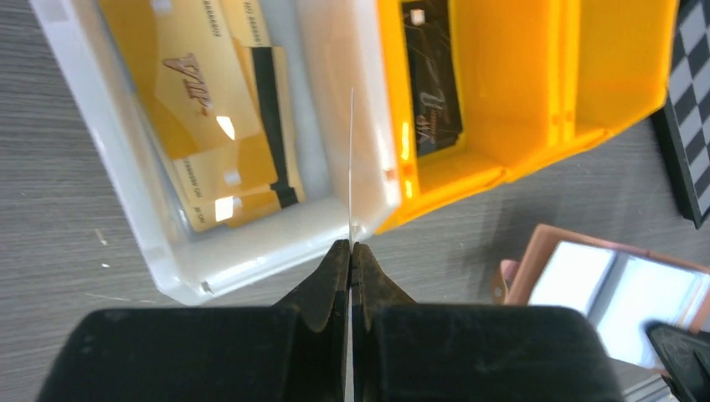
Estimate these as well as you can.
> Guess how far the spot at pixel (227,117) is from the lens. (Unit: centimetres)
About 20.5 cm.
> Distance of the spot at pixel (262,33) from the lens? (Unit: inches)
It's roughly 8.0 in from the lens.
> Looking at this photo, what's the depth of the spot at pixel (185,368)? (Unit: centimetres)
The depth is 3.0 cm.
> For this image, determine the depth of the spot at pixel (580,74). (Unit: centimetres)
About 30.3 cm from the camera.
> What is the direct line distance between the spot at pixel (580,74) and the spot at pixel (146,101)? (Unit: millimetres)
My estimate is 326 mm.
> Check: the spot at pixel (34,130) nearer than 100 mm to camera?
No.
